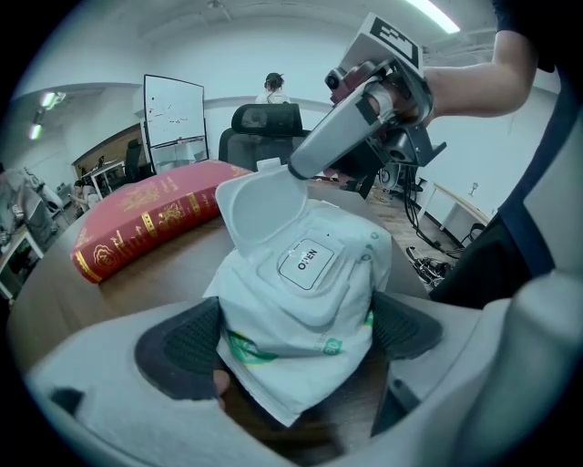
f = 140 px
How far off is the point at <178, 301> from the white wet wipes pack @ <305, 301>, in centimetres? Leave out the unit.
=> 11.3
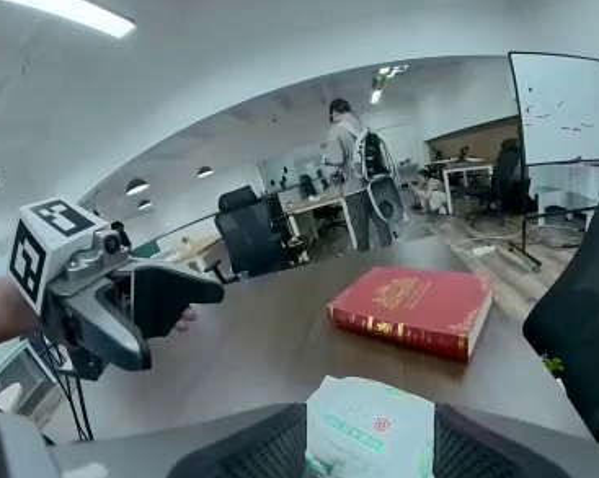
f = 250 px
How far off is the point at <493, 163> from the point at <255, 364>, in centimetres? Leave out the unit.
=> 416.3
